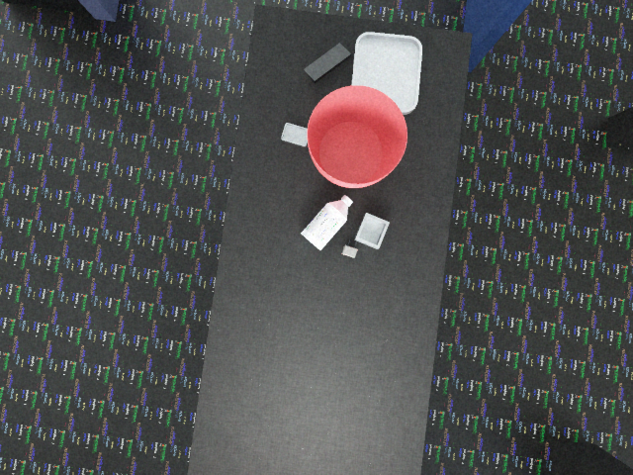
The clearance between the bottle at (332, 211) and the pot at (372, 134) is 2.2 centimetres.
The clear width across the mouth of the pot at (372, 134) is 23.2 centimetres.
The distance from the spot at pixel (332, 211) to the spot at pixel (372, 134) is 25.5 centimetres.
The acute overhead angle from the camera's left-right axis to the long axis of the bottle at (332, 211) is 49°.
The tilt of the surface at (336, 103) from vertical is 8°.
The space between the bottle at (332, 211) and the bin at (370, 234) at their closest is 3.9 centimetres.
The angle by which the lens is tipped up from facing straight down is 3°.
